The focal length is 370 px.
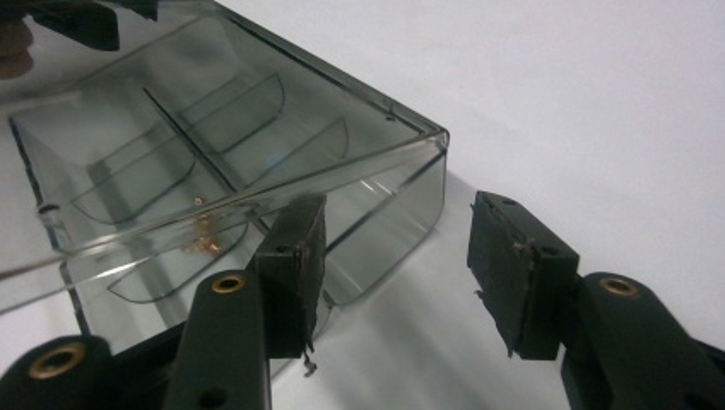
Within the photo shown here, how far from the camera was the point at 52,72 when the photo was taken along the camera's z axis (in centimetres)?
30.7

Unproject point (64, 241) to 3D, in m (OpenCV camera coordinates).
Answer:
(-0.110, 0.014, 0.137)

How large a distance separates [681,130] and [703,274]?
0.245ft

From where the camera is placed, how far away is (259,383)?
0.049 metres

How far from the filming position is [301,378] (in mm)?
133

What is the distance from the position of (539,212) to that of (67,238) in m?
0.189

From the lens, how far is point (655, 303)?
63 millimetres

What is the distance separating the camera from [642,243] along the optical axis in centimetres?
14.3

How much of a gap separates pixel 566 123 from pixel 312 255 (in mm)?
161

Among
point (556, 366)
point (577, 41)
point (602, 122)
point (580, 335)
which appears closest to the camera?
point (580, 335)

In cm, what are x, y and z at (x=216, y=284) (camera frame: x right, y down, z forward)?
(-2.7, 1.5, 7.0)

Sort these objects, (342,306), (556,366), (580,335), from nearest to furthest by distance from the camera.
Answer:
(580,335)
(556,366)
(342,306)

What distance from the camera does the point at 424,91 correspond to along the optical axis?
0.216m

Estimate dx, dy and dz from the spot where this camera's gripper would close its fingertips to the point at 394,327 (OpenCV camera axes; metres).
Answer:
(0.003, 0.039, 0.027)

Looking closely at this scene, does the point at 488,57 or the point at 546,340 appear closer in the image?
the point at 546,340

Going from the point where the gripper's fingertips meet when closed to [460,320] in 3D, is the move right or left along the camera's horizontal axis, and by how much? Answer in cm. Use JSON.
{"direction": "right", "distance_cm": 2.8}

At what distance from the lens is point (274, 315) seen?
74 millimetres

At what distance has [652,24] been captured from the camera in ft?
0.718

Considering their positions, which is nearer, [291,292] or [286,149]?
[291,292]

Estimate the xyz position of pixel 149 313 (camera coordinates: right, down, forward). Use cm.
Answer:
(-8.9, 4.6, 15.4)

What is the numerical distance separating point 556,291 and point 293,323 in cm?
5.2

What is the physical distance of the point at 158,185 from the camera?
0.637ft

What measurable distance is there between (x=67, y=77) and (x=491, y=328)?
36.1 cm

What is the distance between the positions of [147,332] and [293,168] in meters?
0.096

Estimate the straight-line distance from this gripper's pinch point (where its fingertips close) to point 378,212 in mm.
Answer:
8

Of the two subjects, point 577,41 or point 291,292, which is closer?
point 291,292

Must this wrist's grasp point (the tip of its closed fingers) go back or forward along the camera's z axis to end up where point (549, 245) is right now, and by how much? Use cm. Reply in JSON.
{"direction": "back", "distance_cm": 3.9}
